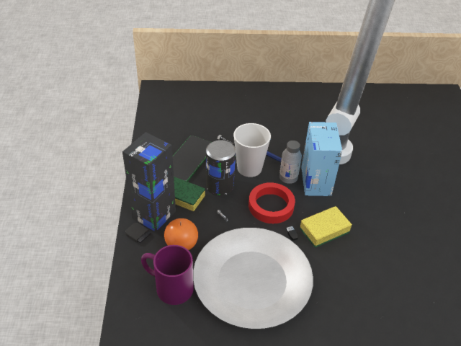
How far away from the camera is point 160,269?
42.03 inches

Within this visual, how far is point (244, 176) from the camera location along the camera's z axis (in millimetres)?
1318

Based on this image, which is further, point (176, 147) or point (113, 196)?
point (113, 196)

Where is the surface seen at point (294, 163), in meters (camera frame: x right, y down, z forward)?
(0.148, -0.023, 1.258)

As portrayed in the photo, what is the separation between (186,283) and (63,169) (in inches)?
65.69

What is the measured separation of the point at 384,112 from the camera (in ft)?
4.97

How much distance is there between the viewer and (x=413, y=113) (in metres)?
1.51

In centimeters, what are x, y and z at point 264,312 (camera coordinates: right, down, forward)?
(6.6, 26.9, 104.6)

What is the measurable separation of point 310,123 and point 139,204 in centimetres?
42.5

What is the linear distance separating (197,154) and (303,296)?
46.9 centimetres

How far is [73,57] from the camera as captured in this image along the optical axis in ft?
10.43

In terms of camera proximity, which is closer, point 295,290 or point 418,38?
point 295,290

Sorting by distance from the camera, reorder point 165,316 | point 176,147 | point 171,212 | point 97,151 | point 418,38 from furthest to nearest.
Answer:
point 97,151, point 418,38, point 176,147, point 171,212, point 165,316

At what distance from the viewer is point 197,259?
1.11 meters

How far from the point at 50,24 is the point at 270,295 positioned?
9.508ft

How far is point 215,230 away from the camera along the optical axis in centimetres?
119.6

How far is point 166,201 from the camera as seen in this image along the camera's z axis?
1.17 metres
